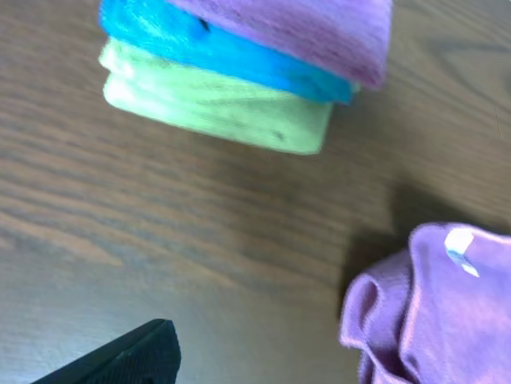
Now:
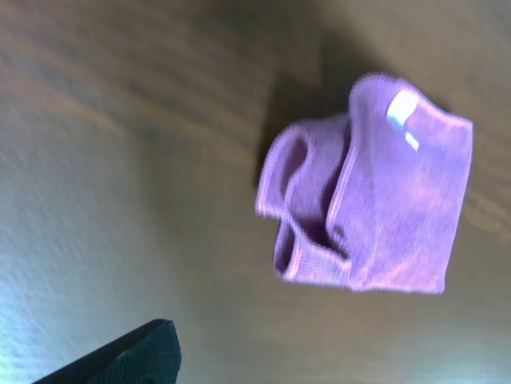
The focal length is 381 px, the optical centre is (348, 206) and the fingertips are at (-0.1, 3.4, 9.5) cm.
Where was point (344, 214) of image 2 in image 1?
[415, 346]
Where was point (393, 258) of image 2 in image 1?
[469, 381]
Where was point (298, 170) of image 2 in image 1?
[372, 309]
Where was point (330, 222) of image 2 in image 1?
[404, 353]
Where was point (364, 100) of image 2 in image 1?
[422, 244]
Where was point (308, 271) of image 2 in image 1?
out of view
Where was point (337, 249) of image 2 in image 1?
[411, 378]
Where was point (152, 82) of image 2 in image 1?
[258, 246]
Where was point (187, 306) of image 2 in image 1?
out of view
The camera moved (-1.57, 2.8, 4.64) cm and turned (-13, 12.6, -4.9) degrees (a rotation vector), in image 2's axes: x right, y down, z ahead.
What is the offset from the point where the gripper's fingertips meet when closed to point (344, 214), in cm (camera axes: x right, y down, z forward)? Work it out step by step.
In image 1: (415, 346)
Lens distortion: small
Corrected for the turn = (415, 346) rotated by (13, -12.6, 4.9) degrees = (321, 254)
Shift in y = 254 − 214 = 40 px
Pixels from centre = 254 − 206 = 48 px
Depth = (focal length × move down − pixels from centre × move ahead) / shift = (381 × 2.8 − 48 × 4.64) / 40 = (1066.8 − 222.72) / 40 = 844.08 / 40 = 21.1 cm
Right of the camera = (x − centre x) × depth / focal length = (344 − 348) × 21.1 / 381 = -0.2 cm
Down from the camera = (y − centre y) × depth / focal length = (214 − 206) × 21.1 / 381 = 0.4 cm
From the fingertips = (right, down, depth) − fingertips = (-0.2, 0.4, 21.1) − (-0.1, 3.4, 9.5) = (-0.1, -3.0, 11.6) cm
If I closed now, would that point be between the fingertips? no
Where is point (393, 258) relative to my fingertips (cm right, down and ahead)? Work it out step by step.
In image 1: (469, 381)
Lens distortion: small
Corrected for the turn = (469, 381) rotated by (13, -12.6, 4.9) degrees = (366, 285)
Shift in x = 366 − 393 = -27 px
Pixels from centre = 366 − 348 = 18 px
Depth = (focal length × move right − pixels from centre × move ahead) / shift = (381 × (-1.57) − 18 × 4.64) / (-27) = (-598.17 − 83.52) / (-27) = -681.69 / (-27) = 25.2 cm
Right of the camera = (x − centre x) × depth / focal length = (393 − 348) × 25.2 / 381 = 3.0 cm
Down from the camera = (y − centre y) × depth / focal length = (258 − 206) × 25.2 / 381 = 3.4 cm
From the fingertips = (right, down, depth) − fingertips = (3.0, 3.4, 25.2) − (-0.1, 3.4, 9.5) = (3.1, 0.0, 15.7) cm
If I closed now, would that point be between the fingertips? no
